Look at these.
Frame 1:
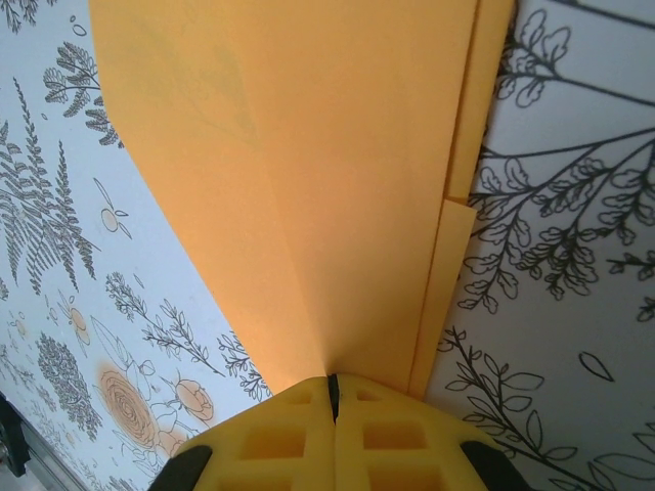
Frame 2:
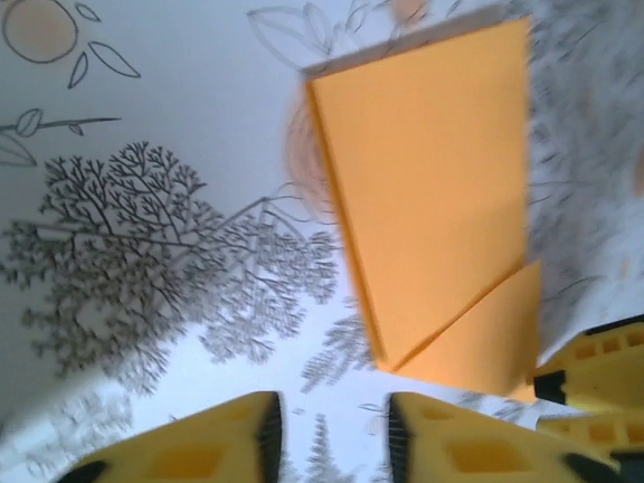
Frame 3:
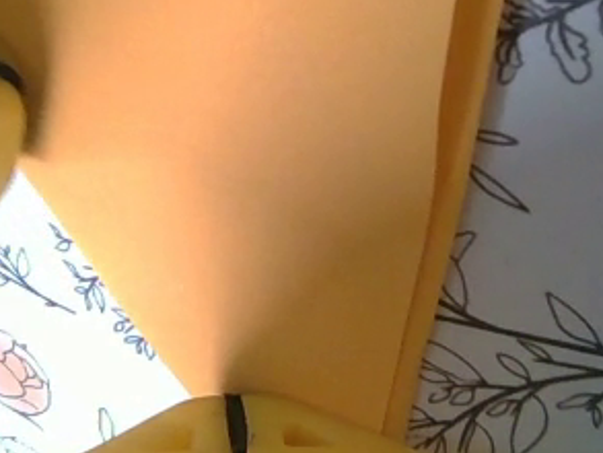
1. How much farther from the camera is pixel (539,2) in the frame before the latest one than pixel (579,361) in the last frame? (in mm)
108 mm
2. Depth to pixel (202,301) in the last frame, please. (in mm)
Roughly 87 mm
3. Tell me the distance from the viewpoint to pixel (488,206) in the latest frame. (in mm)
Roughly 67 mm
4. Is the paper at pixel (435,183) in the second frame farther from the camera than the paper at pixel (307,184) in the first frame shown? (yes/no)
Yes
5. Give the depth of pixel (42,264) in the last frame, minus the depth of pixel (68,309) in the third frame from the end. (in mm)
-71 mm
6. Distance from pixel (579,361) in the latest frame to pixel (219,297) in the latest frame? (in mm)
Roughly 35 mm
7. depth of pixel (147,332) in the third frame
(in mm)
Roughly 95 mm
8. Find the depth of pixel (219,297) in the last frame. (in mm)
Roughly 85 mm
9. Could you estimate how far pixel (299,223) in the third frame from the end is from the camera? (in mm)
Roughly 80 mm
